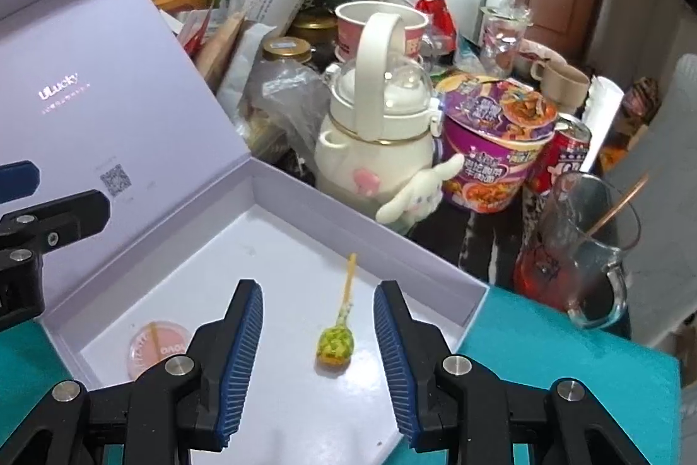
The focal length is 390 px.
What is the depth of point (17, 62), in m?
0.225
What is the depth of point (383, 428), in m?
0.218
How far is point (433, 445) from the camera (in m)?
0.064
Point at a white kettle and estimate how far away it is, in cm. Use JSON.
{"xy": [383, 118], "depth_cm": 25.5}
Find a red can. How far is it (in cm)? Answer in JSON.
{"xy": [566, 152], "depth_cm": 36.4}
